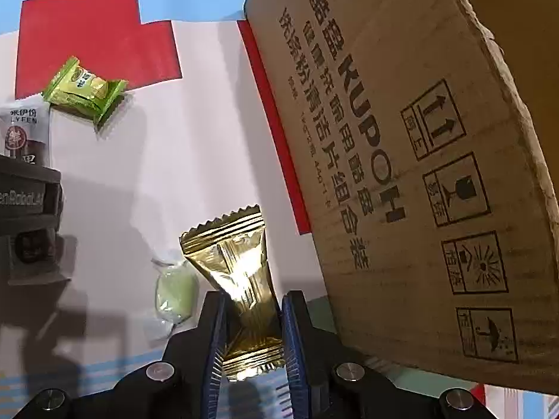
> Which 3D move takes the small pale green candy near x=176, y=288 to the cardboard box near x=477, y=173, stated as camera left/right, up/down and forward/back distances? Give it in centimetres.
right by 9.6, up by 4.9, back by 8.8
> Is a finger opening of 1 cm too small for the small pale green candy? (Y/N)
Y
> When the cardboard box near x=477, y=173 is moved to the gold-wrapped snack, is the motion up or down in the image?
down
> Which horizontal direction in the frame leads the cardboard box near x=477, y=173 to the gold-wrapped snack?
left
> Does the gold-wrapped snack have to move farther from or closer to the camera to get to the small pale green candy?
farther
